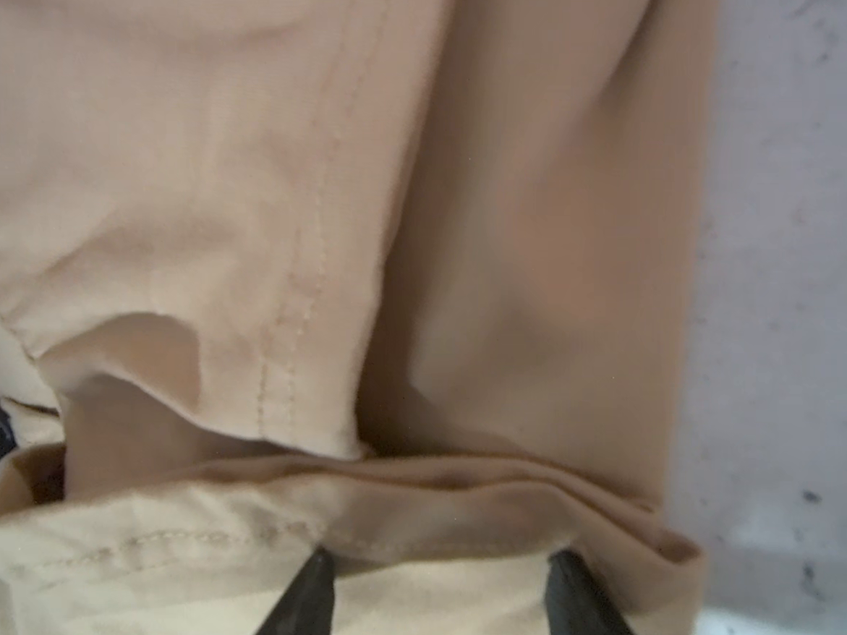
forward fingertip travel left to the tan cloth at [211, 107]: 0.03 meters
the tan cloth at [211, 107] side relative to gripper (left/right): left
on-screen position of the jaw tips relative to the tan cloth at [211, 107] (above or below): below
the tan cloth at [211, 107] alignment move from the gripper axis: left by 0.04 meters / up by 0.08 meters
